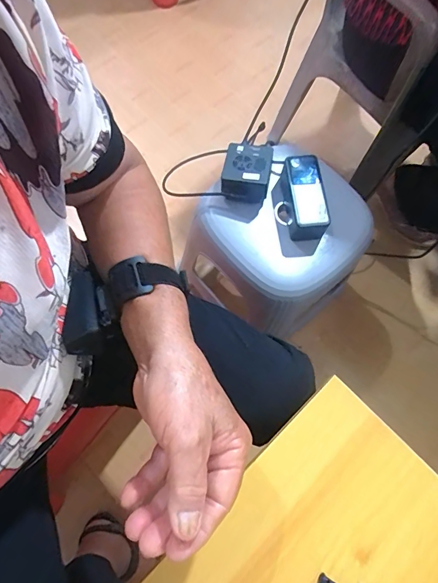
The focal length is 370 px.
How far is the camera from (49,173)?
0.723 ft

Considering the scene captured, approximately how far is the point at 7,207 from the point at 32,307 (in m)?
0.064

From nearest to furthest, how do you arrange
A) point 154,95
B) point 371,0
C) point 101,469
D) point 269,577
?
point 269,577 → point 371,0 → point 101,469 → point 154,95

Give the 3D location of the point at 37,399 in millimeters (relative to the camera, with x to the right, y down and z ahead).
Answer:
(-136, 82, 278)

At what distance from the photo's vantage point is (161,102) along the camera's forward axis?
1.073 meters

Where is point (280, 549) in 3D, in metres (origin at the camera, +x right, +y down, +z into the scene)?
(0.048, 0.202, 0.291)

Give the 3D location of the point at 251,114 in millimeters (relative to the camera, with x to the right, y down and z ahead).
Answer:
(92, -500, 1064)

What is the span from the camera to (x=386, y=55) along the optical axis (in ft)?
2.107

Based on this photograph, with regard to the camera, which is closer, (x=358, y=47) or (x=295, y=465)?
(x=295, y=465)

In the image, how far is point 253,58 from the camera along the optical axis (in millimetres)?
1172

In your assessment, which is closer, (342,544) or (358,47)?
(342,544)

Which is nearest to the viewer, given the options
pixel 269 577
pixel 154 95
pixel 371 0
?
pixel 269 577

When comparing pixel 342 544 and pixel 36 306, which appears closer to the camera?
pixel 36 306

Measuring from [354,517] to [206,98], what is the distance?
3.506ft

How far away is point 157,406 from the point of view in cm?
22.9

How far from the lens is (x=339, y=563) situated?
0.957 feet

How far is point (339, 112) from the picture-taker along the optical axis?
3.302ft

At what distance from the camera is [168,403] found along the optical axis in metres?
0.226

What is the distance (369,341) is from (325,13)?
683 mm

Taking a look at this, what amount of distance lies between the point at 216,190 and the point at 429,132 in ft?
1.266

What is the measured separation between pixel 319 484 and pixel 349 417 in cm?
6.1

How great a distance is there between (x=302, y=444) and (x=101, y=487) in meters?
0.574

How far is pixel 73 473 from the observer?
75.3cm
